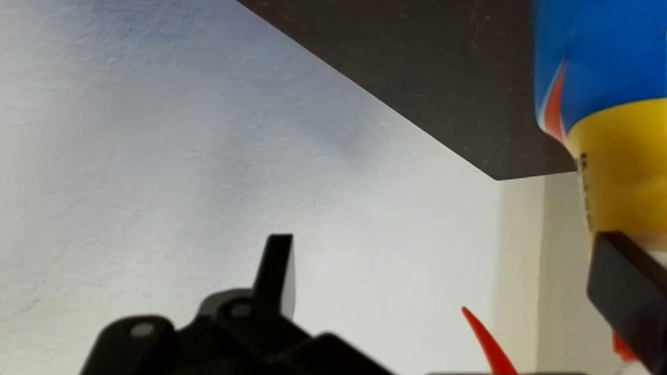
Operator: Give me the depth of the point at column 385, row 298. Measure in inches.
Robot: 35.0 in
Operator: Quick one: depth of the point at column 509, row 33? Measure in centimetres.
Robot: 38.1 cm
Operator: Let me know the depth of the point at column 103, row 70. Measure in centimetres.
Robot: 58.5 cm
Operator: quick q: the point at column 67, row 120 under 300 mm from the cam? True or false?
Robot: false
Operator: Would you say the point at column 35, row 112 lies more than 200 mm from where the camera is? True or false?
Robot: true
